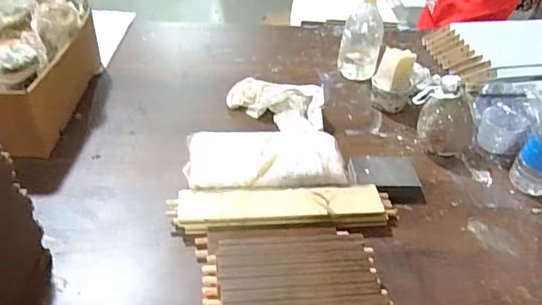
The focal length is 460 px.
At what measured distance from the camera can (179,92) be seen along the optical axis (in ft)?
2.901

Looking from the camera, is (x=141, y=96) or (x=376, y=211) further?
(x=141, y=96)

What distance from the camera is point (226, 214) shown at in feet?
2.050

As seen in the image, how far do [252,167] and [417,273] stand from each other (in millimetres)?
264

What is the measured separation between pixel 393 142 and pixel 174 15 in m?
2.267

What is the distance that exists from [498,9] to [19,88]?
4.181 feet

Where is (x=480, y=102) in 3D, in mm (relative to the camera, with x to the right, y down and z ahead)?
(365, -87, 804)

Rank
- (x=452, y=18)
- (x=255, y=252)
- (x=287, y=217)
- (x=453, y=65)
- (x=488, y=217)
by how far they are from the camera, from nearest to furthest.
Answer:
(x=255, y=252) < (x=287, y=217) < (x=488, y=217) < (x=453, y=65) < (x=452, y=18)

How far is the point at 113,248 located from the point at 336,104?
479 mm

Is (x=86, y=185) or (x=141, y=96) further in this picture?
(x=141, y=96)

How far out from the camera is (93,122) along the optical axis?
0.786 m

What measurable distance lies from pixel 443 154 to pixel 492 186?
0.293 ft

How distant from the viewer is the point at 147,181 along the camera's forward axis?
2.290ft

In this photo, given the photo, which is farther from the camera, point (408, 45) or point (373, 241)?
point (408, 45)

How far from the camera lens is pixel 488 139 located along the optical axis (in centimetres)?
80.2

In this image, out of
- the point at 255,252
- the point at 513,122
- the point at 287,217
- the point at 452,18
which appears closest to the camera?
the point at 255,252

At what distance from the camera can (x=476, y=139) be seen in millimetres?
818

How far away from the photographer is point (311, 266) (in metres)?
0.527

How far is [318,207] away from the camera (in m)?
0.639

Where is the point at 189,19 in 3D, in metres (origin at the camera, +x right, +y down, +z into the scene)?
(-0.495, -0.805, 2.799)

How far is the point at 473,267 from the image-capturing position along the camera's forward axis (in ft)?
2.006

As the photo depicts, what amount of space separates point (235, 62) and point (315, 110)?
257 mm

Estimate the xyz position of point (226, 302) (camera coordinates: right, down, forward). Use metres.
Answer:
(-0.046, 0.157, 0.483)
